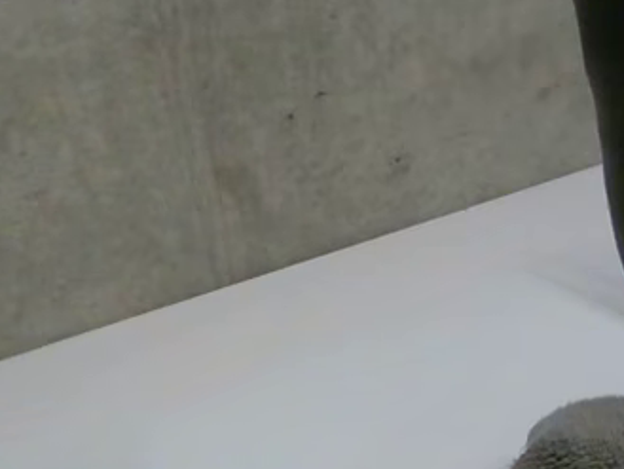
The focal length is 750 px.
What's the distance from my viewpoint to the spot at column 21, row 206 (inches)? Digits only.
26
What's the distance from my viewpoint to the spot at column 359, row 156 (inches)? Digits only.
31
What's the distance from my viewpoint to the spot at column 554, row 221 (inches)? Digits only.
31
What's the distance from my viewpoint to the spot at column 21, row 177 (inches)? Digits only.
26
